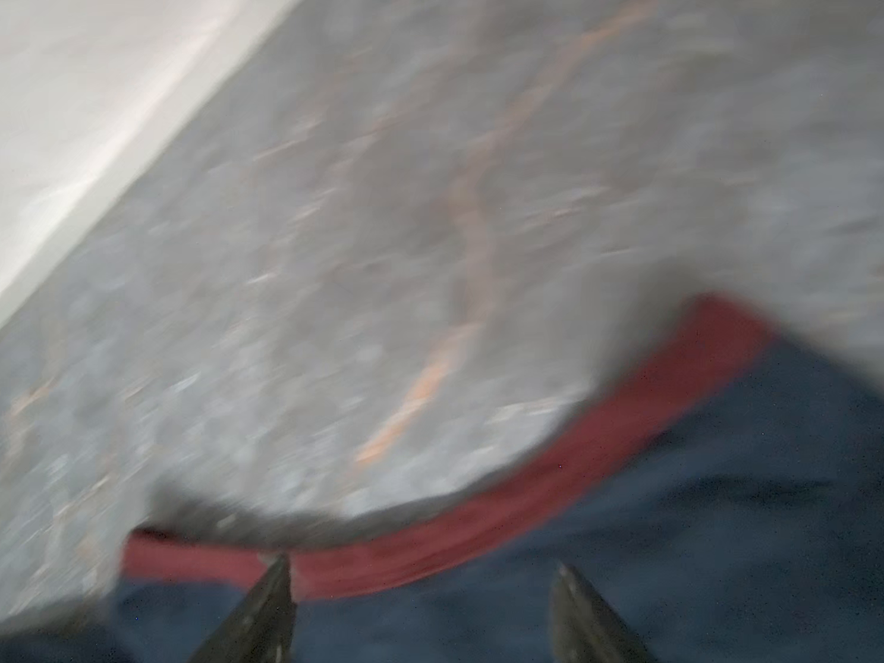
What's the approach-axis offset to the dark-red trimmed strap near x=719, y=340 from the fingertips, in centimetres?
Roughly 4.6 centimeters

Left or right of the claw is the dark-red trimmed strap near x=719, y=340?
Right

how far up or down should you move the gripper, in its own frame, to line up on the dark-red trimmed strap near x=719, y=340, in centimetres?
3.7 centimeters up

